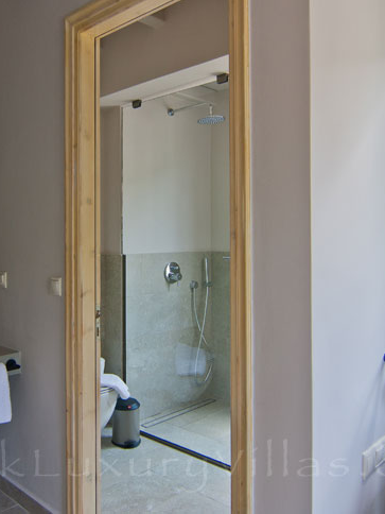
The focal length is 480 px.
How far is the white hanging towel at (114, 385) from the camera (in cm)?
295.0
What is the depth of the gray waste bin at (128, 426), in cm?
301.8
